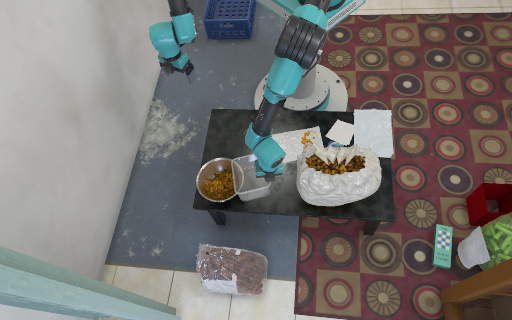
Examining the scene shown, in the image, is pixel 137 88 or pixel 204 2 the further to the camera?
pixel 204 2

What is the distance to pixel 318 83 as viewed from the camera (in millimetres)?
2057

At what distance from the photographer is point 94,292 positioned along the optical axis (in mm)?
988

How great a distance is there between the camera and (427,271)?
166.3 cm

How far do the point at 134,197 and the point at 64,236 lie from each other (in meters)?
0.504

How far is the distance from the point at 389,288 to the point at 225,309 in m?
0.748

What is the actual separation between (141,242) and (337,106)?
1.291m

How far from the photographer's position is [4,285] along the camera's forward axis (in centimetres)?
70.1

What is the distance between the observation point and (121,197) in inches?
78.54

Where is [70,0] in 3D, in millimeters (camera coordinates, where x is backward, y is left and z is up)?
(-1517, 765, 658)

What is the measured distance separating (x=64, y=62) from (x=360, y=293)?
1605mm

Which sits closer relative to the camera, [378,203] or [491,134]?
[378,203]

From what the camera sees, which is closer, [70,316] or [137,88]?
[70,316]

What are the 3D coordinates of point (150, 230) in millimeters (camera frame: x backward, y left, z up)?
(-1912, 549, -367)

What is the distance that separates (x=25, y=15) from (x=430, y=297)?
6.400 feet

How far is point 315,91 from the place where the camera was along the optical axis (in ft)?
6.672

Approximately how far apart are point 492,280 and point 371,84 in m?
1.310

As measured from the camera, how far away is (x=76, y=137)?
1.593 m

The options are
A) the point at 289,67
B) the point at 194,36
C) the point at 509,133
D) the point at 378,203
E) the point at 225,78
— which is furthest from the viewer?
the point at 225,78

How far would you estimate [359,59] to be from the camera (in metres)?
2.276

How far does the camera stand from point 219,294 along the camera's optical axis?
1.724m

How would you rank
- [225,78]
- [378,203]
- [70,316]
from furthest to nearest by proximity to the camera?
[225,78] → [70,316] → [378,203]

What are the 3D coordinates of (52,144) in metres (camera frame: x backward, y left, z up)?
(-1.448, 0.801, 0.061)
